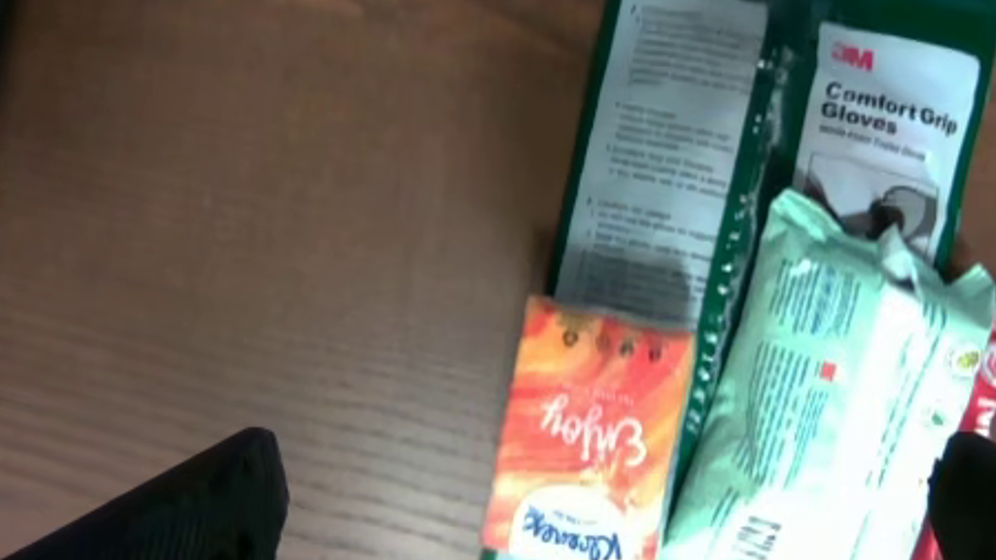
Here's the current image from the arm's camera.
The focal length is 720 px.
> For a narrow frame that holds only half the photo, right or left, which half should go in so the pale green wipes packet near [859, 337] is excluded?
Left
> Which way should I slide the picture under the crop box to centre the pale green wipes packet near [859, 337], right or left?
Left
